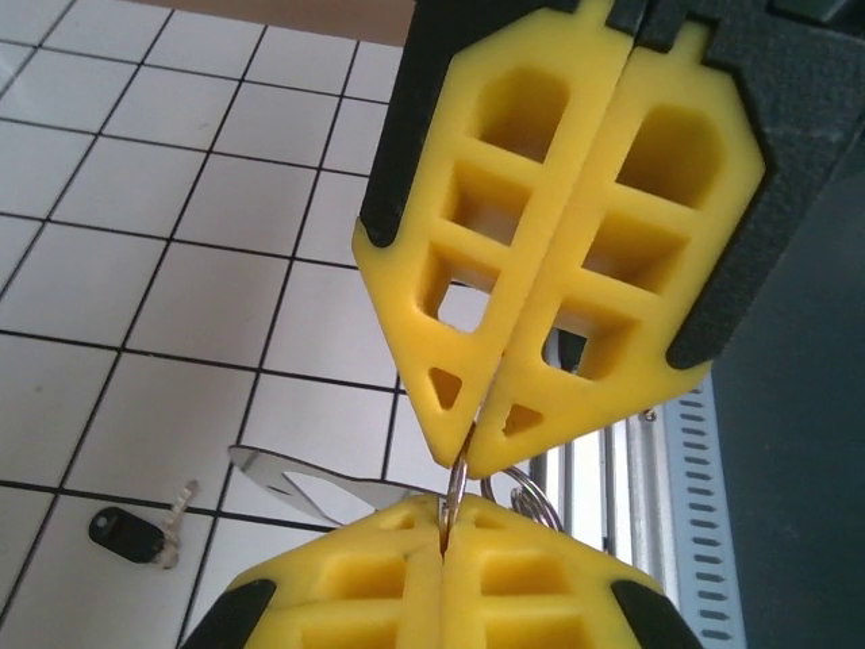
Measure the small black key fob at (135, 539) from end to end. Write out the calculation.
True size ≈ 4.8 cm
Edges: (93, 518), (160, 552)
Size in pixels = sqrt((160 - 93)^2 + (552 - 518)^2) = 75 px
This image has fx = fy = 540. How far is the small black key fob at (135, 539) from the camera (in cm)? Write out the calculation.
Distance from the camera = focal length * true size / size in pixels = 540 * 4.8 / 75 = 34.6 cm
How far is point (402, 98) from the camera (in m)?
0.069
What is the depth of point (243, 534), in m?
0.331
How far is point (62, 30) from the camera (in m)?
0.534
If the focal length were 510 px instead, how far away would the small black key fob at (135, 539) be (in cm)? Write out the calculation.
Distance from the camera = focal length * true size / size in pixels = 510 * 4.8 / 75 = 32.6 cm
